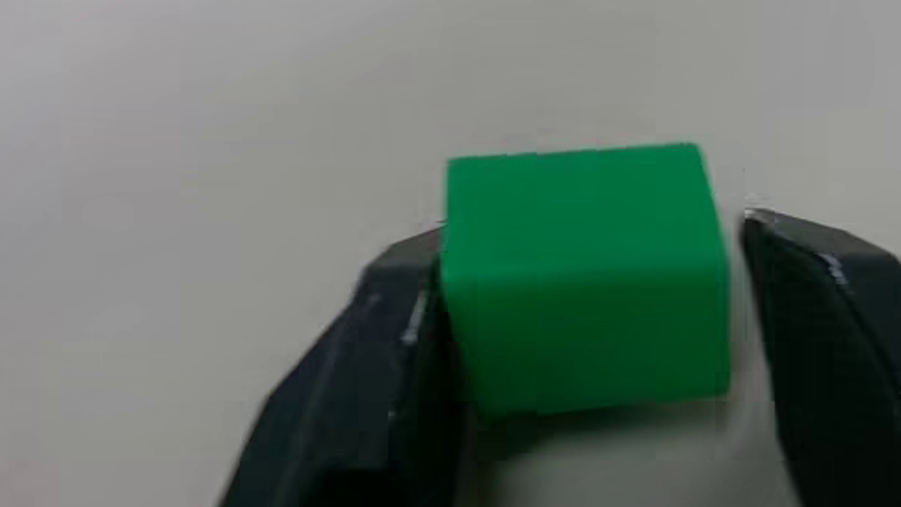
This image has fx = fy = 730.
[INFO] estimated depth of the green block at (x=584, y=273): 7 centimetres
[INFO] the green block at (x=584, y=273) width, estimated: 3 centimetres
